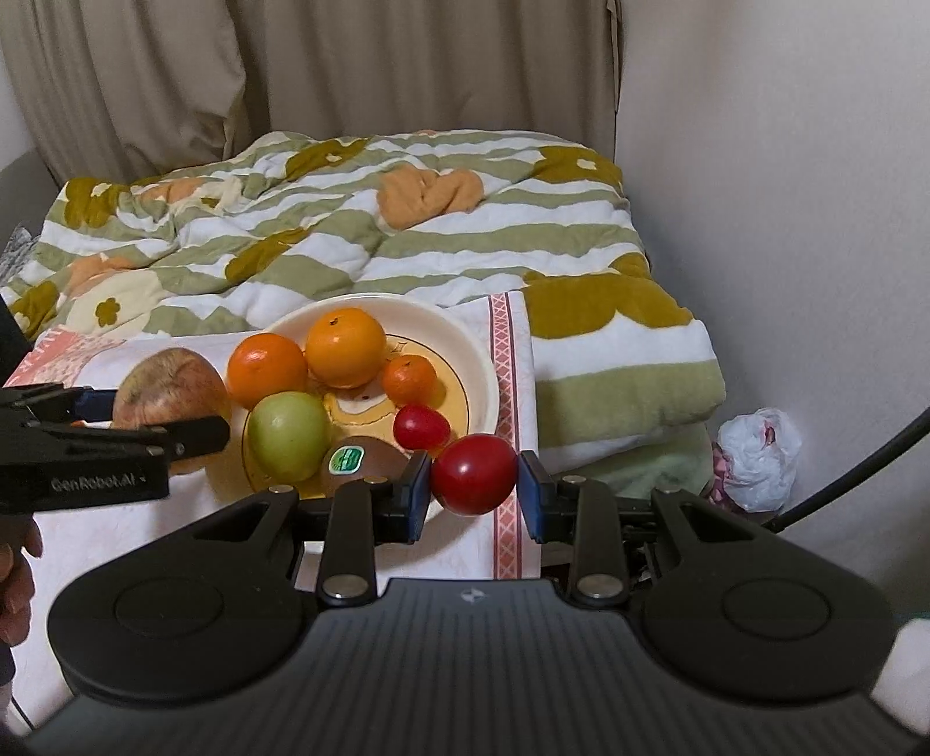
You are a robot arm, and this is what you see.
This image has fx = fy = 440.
In terms of distance to the camera, between the green apple at pixel (289, 426) and the red tomato at pixel (476, 471) the larger belongs to the green apple.
From the image, the width of the red tomato at pixel (476, 471) is estimated at 3 centimeters.
Taking depth into account, the green apple at pixel (289, 426) and the red tomato at pixel (476, 471) are 15 centimeters apart.
